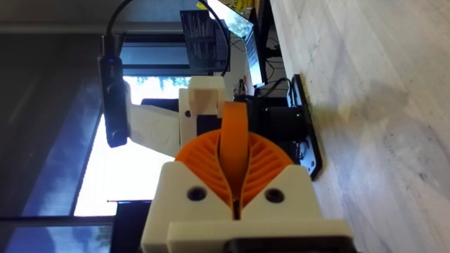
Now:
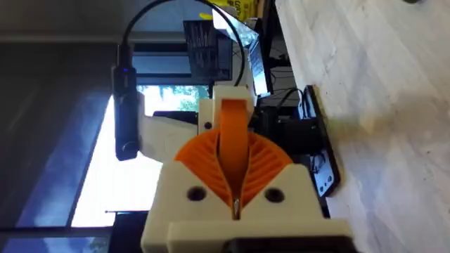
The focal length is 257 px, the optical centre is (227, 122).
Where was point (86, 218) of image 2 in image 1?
[88, 208]
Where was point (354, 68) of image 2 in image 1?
[334, 56]
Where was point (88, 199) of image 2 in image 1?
[90, 189]
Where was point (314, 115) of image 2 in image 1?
[300, 103]
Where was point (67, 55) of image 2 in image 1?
[66, 47]
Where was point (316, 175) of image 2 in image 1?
[301, 161]
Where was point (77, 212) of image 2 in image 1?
[79, 202]
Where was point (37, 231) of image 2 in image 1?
[41, 220]
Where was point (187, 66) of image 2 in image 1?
[185, 57]
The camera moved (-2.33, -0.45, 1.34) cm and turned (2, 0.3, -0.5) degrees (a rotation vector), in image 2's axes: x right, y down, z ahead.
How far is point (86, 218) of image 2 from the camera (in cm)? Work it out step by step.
Same point in image 1: (88, 208)
Lens distortion: small
With the camera's turn undone = (88, 208) rotated by (-2, -0.3, 0.5) degrees = (84, 217)
Shift in x = 84 - 86 = -2 px, too small to triangulate
Estimated depth ~ 196.2 cm
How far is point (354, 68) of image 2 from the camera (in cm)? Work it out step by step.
Same point in image 1: (334, 56)
Lens distortion: small
With the camera's turn undone = (334, 56) rotated by (-2, -0.3, 0.5) degrees = (332, 67)
Shift in x = 332 - 354 = -22 px
Pixels from centre = 332 - 227 = 105 px
Depth = (focal length * move right - pixels from centre * move ahead) / shift = (257 * (-2.33) - 105 * 1.34) / (-22) = (-598.81 - 140.7) / (-22) = -739.51 / (-22) = 33.6 cm
